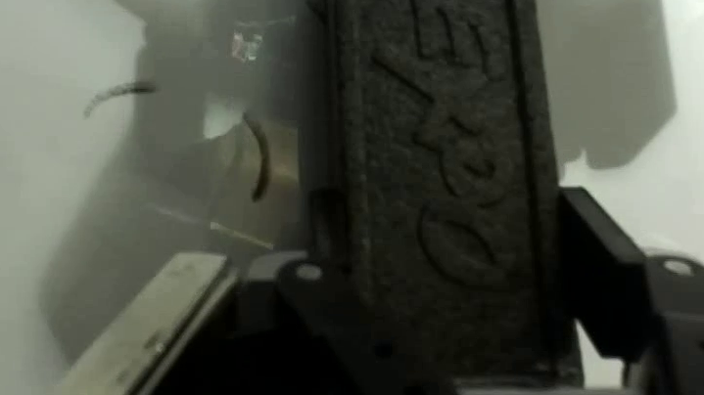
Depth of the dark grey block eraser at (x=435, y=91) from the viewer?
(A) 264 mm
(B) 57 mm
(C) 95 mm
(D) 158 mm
D
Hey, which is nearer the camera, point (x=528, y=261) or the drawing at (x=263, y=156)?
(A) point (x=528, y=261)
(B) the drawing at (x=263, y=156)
A
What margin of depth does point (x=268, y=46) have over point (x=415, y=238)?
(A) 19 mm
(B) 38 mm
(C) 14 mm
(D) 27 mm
B
